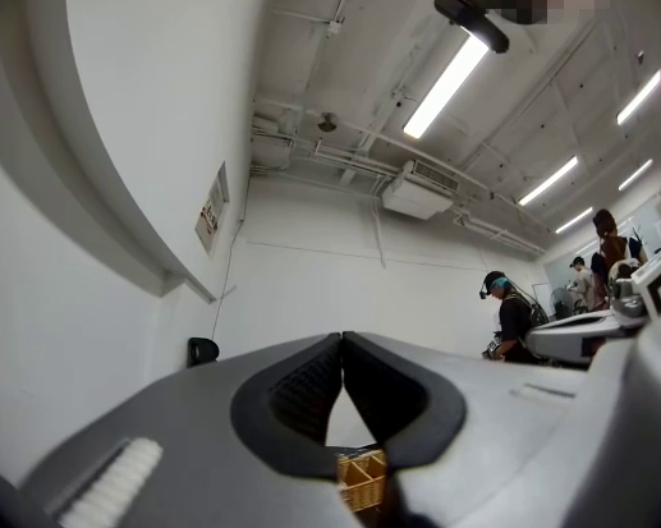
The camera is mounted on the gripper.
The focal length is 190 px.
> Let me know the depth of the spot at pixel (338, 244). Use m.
Roughly 2.22 m
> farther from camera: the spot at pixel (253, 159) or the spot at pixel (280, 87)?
The spot at pixel (253, 159)
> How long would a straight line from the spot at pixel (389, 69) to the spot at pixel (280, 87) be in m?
Roughly 1.03 m
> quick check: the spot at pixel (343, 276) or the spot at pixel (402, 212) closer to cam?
The spot at pixel (343, 276)
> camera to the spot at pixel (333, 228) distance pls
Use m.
Roughly 2.28 m
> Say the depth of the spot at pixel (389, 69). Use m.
Roughly 1.20 m
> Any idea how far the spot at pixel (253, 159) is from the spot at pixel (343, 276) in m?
Roughly 1.68 m
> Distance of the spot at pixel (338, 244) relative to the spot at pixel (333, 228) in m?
Roughly 0.23 m
